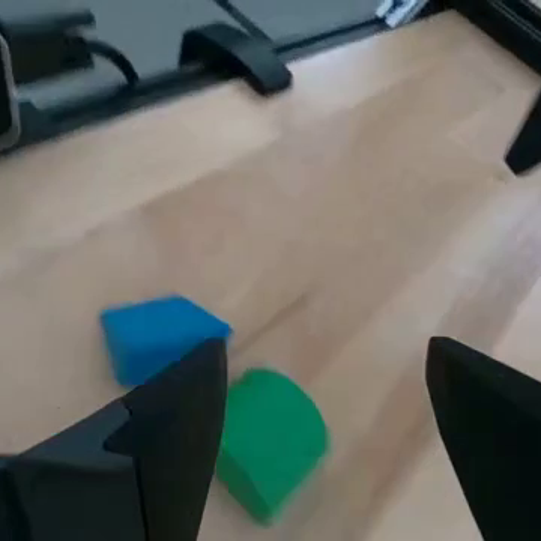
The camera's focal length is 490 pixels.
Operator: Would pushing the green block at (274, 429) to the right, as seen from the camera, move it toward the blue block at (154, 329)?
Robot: No.
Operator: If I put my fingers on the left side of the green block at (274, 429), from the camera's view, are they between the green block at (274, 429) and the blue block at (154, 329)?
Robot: Yes.
